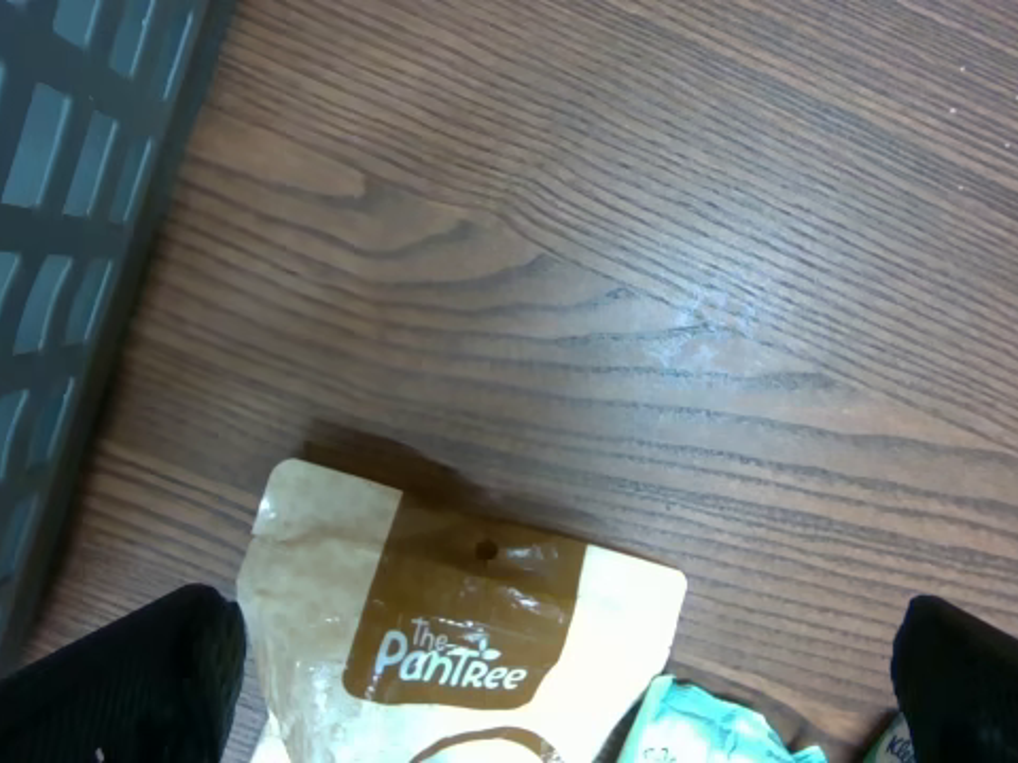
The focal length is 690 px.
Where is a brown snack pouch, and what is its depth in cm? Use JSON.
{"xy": [461, 634], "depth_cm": 22.7}
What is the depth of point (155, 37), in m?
0.175
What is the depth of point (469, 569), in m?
0.233
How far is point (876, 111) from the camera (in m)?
0.251
